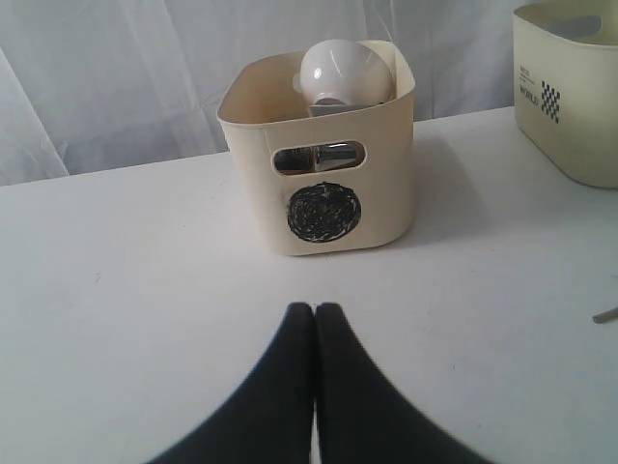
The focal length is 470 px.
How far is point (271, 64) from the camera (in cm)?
58.0
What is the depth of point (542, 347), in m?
0.324
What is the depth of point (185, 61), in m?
0.735
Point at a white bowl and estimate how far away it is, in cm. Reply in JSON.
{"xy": [342, 72], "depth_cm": 50.7}
